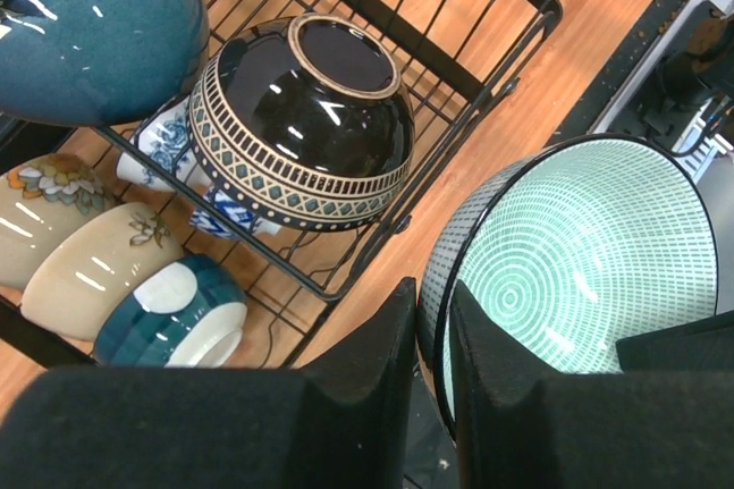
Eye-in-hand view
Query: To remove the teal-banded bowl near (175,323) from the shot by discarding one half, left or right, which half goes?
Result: left
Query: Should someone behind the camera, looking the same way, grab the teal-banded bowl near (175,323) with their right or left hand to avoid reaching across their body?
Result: left
